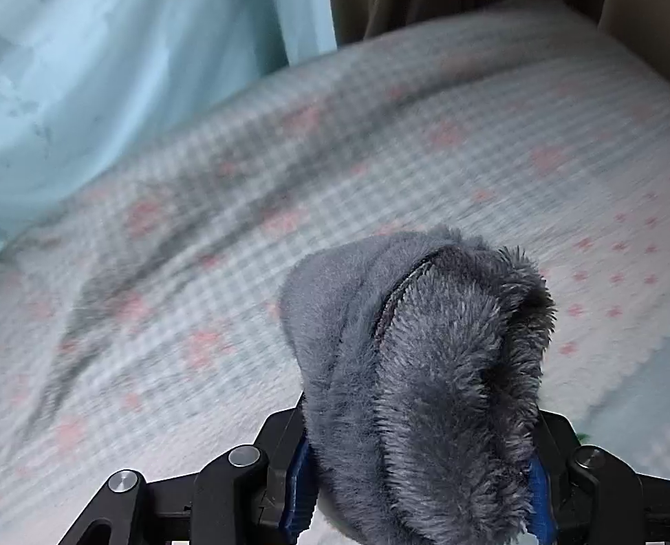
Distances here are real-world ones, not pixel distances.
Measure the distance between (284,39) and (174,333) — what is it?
0.579 metres

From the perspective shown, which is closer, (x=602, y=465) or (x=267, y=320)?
(x=602, y=465)

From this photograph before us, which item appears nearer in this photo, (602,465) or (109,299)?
(602,465)

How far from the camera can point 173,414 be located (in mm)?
382

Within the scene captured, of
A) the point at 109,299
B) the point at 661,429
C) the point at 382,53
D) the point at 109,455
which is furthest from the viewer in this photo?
the point at 382,53

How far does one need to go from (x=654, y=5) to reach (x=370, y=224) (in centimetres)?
71.0

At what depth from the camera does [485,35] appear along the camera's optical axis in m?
0.526

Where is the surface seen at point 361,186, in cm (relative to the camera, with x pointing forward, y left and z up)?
(46.5, -2.8, 9.6)

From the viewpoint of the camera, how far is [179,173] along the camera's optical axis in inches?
18.22

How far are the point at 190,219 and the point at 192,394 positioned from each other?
0.190 m

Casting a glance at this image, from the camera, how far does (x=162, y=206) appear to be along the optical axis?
0.457m

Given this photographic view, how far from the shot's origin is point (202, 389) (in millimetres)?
389

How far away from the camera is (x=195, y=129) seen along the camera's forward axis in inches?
19.61

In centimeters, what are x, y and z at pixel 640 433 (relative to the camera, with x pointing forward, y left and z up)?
(29.7, -27.6, -15.4)

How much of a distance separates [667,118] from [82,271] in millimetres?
830

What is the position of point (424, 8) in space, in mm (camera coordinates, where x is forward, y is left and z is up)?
(560, -121, 414)

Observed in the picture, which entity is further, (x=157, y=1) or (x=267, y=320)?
(x=157, y=1)

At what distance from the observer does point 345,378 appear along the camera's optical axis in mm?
91

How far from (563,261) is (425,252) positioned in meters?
0.365

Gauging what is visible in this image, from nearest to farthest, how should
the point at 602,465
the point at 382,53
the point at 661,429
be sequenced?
the point at 602,465, the point at 661,429, the point at 382,53

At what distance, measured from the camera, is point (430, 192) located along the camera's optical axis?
17.68 inches

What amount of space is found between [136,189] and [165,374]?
0.217 metres

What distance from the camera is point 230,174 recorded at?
1.537ft
